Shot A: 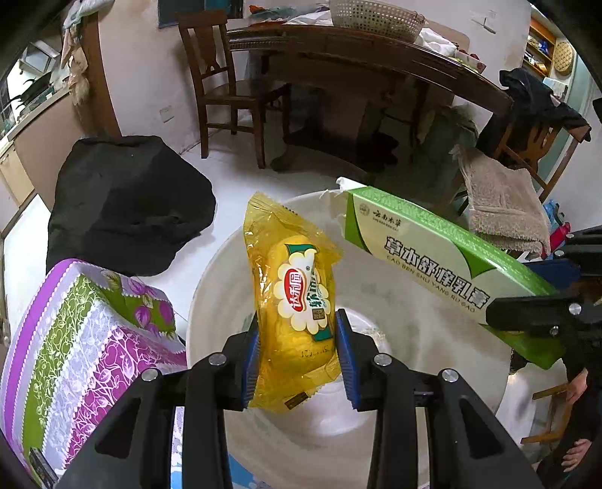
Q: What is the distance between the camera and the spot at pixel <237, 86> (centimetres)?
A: 100.6 centimetres.
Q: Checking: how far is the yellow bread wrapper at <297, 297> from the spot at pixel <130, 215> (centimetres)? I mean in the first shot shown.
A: 87.3 centimetres.
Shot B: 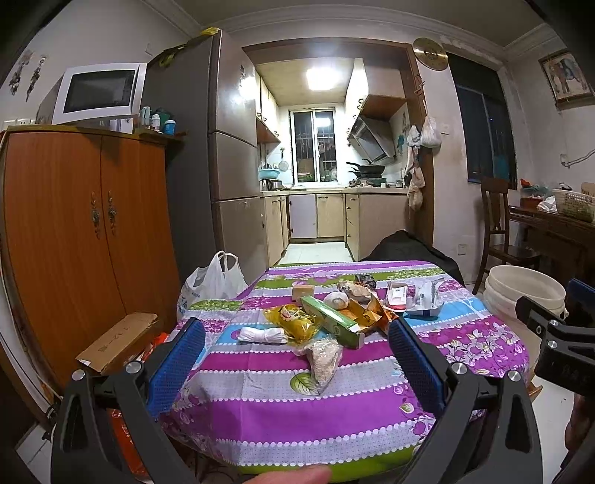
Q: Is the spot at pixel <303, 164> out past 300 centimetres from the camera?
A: Yes.
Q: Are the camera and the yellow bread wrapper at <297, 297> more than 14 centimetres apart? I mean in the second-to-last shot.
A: No.
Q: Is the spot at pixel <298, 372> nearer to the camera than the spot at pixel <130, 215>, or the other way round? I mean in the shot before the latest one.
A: The spot at pixel <298, 372>.
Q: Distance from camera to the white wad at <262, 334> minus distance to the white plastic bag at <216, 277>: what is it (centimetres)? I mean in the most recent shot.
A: -47.0 centimetres.
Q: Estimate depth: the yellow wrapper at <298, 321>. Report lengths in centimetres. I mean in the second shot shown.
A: 38.6 centimetres.
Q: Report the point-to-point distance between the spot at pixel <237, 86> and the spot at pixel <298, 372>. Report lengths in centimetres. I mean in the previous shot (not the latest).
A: 139.1 centimetres.
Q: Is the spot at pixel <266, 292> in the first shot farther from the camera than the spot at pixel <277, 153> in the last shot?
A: No.
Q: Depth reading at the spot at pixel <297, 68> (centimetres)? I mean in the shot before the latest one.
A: 55.1 centimetres.
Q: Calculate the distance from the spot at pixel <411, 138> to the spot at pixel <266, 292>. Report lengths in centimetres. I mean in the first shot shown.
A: 164.0 centimetres.
